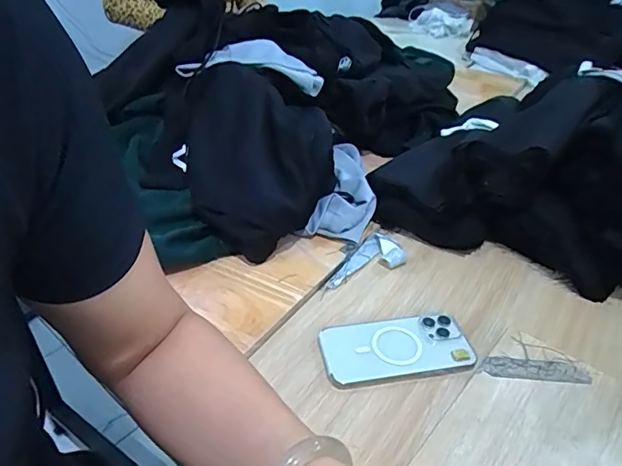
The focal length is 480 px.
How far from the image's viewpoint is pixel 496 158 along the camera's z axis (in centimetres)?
62.7

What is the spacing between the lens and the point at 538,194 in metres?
0.610

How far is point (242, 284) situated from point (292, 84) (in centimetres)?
37.2

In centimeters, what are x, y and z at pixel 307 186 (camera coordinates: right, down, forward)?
(-0.4, -6.0, 62.4)

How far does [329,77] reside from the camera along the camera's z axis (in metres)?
0.879

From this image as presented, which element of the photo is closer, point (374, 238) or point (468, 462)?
point (468, 462)

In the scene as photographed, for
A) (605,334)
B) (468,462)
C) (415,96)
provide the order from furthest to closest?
(415,96)
(605,334)
(468,462)

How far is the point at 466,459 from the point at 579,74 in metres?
0.618

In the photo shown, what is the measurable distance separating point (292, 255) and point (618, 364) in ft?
1.344

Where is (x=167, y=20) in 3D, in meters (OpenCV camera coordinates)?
(-0.246, -0.364, 0.827)

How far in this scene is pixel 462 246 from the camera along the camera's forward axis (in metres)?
0.688

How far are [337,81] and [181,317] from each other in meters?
0.637

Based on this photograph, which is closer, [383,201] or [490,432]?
[490,432]

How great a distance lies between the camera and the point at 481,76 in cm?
128.6

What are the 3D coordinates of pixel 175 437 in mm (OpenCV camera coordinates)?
(-86, 129, 306)

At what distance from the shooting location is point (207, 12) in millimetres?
763

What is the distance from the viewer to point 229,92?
2.402 feet

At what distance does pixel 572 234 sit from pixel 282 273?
369 mm

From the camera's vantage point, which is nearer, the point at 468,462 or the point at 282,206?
the point at 468,462

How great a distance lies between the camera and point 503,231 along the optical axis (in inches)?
26.55

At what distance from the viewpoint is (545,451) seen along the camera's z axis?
40.1cm

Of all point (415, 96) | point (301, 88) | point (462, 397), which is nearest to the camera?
point (462, 397)

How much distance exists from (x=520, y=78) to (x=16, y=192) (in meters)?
1.351
